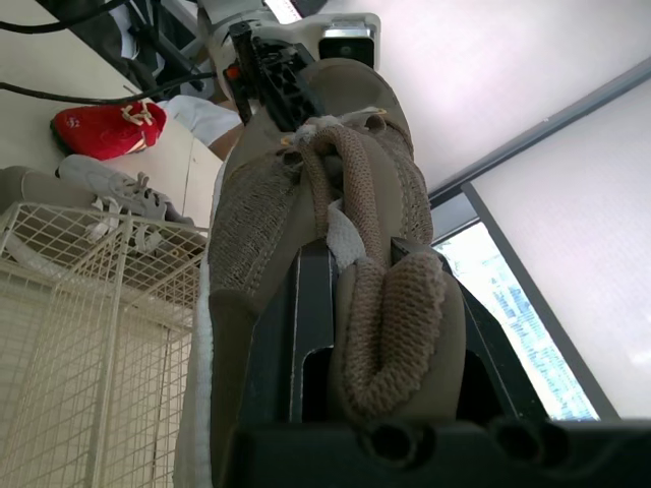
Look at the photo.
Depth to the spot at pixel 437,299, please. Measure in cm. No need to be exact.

~6 centimeters.

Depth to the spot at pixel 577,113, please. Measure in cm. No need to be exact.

~97 centimeters.

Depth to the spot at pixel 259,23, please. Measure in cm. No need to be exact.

~26 centimeters.

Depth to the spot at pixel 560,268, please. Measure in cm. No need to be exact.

~89 centimeters.

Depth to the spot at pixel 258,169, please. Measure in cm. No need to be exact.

~14 centimeters.

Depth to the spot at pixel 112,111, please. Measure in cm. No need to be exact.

~48 centimeters.

